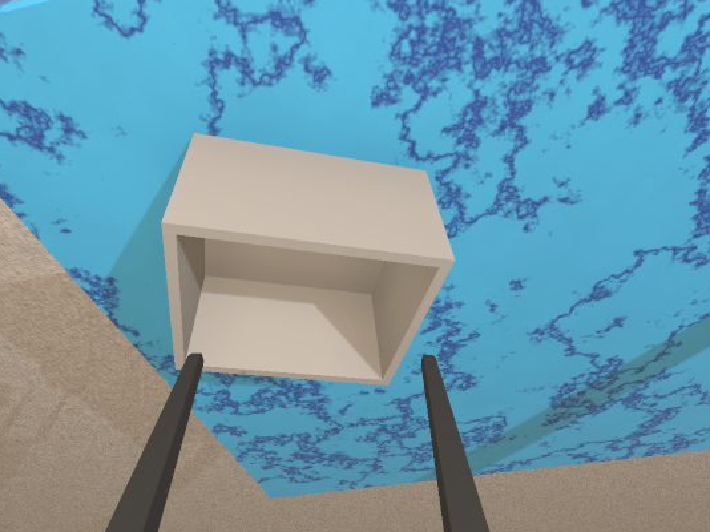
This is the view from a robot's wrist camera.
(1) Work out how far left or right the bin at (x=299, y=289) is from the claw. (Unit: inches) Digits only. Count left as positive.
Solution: 0.8
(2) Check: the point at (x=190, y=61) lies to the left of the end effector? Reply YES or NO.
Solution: YES.
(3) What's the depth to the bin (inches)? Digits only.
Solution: 12.9
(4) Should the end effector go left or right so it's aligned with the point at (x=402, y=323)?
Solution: right
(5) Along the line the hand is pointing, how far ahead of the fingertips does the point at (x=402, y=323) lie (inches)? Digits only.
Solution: 3.3
